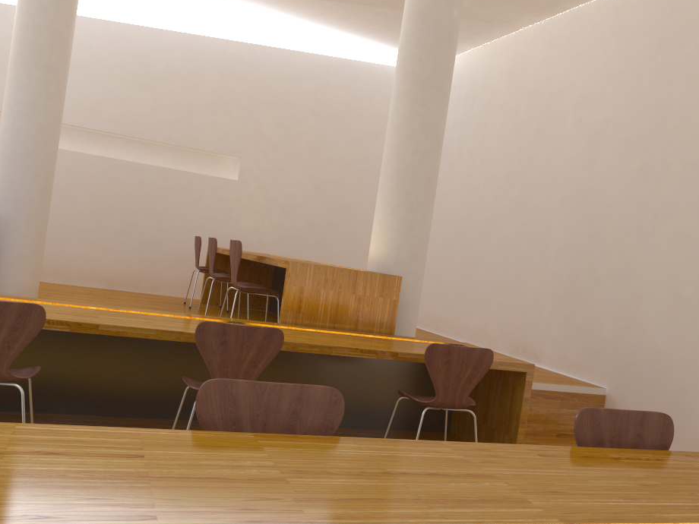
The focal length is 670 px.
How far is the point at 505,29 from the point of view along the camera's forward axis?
22.2 ft

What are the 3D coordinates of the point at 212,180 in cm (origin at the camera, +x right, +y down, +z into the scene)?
(-152, -91, 749)

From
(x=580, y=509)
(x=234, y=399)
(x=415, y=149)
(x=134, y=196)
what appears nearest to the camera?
(x=580, y=509)

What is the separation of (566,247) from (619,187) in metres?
0.70

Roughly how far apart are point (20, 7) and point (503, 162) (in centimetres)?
440

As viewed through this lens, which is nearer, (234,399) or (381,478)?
(381,478)

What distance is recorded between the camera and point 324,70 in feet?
25.8

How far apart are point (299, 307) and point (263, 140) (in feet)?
13.1

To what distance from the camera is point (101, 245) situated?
280 inches

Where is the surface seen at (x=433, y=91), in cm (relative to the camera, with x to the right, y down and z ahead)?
(60, -122, 481)

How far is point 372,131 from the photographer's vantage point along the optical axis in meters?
8.12

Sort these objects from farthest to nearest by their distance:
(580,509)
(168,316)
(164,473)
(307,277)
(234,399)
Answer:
(307,277) → (168,316) → (234,399) → (580,509) → (164,473)

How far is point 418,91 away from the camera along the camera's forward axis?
15.8 ft

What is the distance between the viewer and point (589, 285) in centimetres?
527

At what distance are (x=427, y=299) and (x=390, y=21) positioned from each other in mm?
3063

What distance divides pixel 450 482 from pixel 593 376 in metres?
4.07

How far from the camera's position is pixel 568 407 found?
483cm

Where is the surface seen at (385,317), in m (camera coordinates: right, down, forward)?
(0.23, 0.36, 4.31)

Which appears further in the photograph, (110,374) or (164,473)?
(110,374)

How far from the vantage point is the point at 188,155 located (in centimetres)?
760

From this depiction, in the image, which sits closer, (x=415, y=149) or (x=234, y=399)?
(x=234, y=399)

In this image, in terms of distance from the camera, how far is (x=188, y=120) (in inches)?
290

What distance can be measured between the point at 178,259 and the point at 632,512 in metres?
6.54
